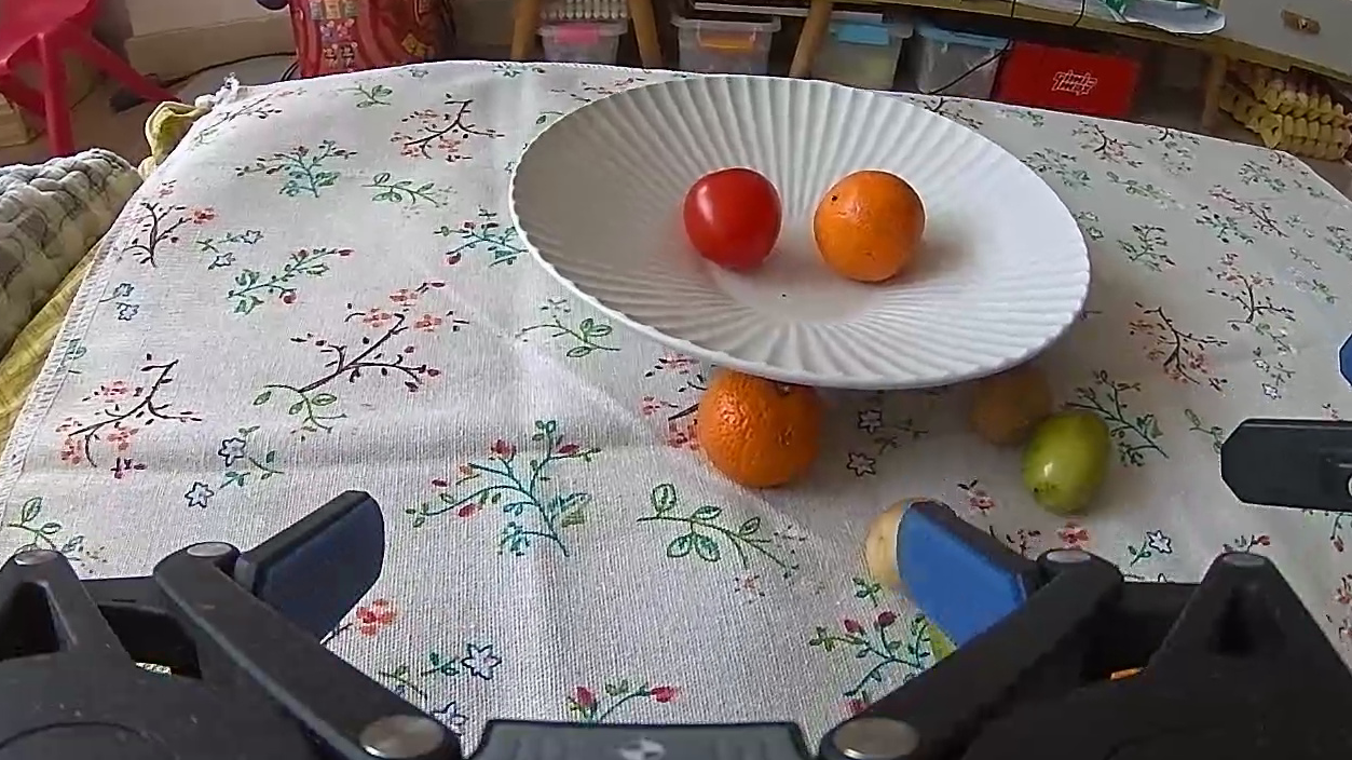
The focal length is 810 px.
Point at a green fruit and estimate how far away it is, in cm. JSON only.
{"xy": [1066, 461], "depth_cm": 21.0}
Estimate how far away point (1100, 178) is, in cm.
40.8
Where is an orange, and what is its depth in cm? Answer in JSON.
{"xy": [869, 226], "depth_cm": 27.9}
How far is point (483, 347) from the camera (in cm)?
27.0
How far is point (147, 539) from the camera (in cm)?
19.5
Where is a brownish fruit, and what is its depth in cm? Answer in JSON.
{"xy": [1009, 407], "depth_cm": 23.3}
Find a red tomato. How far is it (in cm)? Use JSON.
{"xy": [732, 218], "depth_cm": 28.9}
